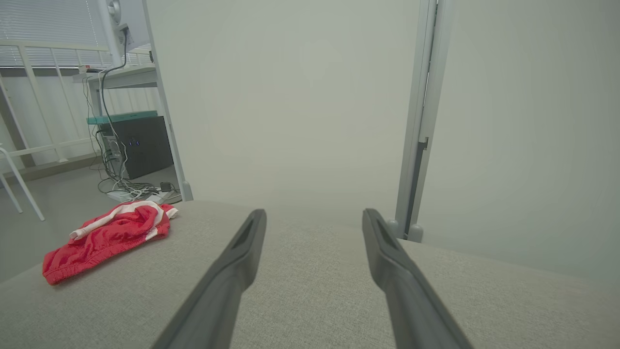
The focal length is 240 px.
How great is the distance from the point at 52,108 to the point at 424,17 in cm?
323.3

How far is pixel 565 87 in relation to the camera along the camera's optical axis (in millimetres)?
473

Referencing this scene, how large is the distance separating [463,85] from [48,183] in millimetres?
3137

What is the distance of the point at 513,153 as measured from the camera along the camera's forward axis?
55.8cm

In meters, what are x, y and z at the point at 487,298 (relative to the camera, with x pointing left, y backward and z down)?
(-0.228, -0.298, 0.132)

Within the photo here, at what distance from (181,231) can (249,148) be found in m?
0.521

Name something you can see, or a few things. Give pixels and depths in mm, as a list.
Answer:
- garment (107, 234): 395 mm

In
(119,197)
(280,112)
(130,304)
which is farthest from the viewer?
(119,197)

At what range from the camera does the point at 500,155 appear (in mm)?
573

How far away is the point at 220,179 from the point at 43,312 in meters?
0.806

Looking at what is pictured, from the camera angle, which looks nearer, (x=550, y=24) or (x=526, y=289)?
(x=526, y=289)

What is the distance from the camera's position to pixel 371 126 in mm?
695

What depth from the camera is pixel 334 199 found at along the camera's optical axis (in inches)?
33.02

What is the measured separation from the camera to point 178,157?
3.732 feet

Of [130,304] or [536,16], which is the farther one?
[536,16]

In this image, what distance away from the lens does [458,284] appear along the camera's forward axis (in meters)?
0.323

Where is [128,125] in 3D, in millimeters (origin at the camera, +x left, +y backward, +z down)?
(1463, -1910, -564)

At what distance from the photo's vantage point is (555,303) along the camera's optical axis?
29.1 centimetres
